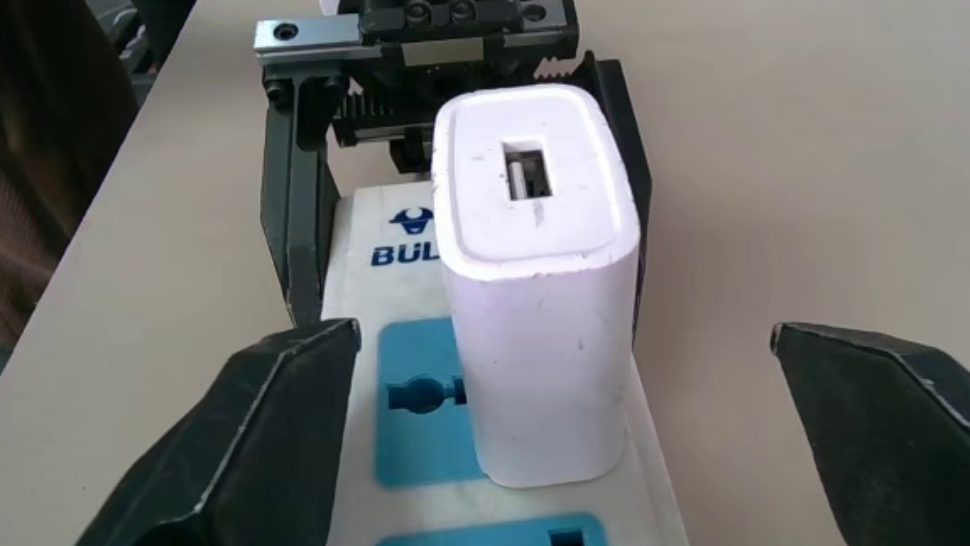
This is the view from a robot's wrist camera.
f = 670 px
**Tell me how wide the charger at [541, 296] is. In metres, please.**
About 0.025 metres

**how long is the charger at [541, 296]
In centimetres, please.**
About 6.5 centimetres

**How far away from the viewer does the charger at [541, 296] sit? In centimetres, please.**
About 8.6 centimetres

